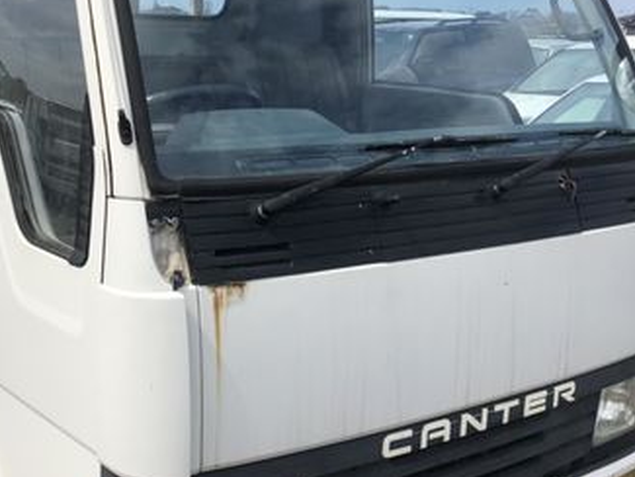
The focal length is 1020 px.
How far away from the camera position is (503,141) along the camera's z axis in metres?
2.72

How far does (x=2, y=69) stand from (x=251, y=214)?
94cm

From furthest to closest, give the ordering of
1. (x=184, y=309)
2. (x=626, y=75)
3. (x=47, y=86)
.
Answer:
(x=626, y=75) > (x=47, y=86) > (x=184, y=309)

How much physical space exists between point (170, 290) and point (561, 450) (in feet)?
4.48

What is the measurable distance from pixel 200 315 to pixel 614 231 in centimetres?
130

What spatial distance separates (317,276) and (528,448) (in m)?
0.91

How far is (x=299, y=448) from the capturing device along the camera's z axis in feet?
7.26

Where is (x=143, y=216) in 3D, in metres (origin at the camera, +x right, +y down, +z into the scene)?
(-0.35, -0.05, 2.02)

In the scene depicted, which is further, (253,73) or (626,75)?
(626,75)

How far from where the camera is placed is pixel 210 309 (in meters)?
2.03

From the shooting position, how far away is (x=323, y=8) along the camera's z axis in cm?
266

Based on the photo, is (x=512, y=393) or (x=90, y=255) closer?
(x=90, y=255)

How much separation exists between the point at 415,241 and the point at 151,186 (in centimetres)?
65

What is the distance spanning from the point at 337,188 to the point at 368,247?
148mm

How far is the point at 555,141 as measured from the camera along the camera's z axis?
283cm

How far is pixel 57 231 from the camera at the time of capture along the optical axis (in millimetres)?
2277

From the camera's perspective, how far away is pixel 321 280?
86.1 inches

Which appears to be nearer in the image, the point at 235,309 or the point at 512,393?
the point at 235,309

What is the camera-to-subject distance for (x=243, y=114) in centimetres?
237

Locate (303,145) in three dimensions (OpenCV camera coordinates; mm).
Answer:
(-33, -218, 2400)

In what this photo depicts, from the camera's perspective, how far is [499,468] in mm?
2658

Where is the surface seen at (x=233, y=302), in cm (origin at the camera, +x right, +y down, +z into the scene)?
(-17, 13, 206)

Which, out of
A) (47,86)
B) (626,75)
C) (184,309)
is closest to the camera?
(184,309)
